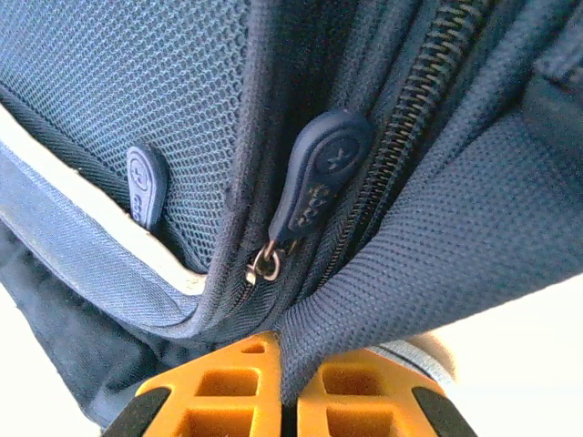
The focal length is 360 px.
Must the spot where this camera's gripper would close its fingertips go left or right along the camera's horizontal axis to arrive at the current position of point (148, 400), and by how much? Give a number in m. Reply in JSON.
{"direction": "left", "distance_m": 0.025}

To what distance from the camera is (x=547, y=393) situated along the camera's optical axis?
148 mm

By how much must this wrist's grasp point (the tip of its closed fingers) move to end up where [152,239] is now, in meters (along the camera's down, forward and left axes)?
(-0.029, 0.012, 0.043)

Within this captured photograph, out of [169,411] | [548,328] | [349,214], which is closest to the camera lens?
[169,411]

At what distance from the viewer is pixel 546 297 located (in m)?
0.13

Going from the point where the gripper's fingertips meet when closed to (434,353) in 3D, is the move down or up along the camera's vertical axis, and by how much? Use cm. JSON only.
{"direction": "down", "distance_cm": 3.1}

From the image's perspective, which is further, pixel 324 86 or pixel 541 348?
pixel 541 348

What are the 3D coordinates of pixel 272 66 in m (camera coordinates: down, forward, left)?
(-0.027, 0.063, 0.004)

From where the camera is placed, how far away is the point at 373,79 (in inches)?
2.52

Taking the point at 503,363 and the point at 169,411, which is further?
the point at 503,363

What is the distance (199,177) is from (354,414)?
60 mm

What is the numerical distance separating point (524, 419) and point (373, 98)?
177mm

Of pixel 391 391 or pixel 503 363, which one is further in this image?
pixel 503 363

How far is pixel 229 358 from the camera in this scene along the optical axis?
0.07 metres

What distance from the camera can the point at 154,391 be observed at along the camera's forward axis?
6.2cm

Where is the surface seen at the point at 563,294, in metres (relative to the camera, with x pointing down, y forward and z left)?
(0.027, 0.123, -0.095)

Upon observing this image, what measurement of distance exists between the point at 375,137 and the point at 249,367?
5.2 centimetres

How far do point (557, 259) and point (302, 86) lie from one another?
1.94 inches

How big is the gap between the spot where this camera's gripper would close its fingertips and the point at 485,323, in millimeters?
97

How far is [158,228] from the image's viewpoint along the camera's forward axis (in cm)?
10.6

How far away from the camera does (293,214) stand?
75 millimetres

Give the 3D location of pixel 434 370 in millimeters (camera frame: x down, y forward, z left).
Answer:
(71, 164, -65)

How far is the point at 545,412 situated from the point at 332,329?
15.3 centimetres

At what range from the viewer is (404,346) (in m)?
0.17

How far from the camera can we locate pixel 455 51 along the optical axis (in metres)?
0.06

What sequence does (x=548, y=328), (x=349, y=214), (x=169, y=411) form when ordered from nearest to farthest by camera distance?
(x=169, y=411)
(x=349, y=214)
(x=548, y=328)
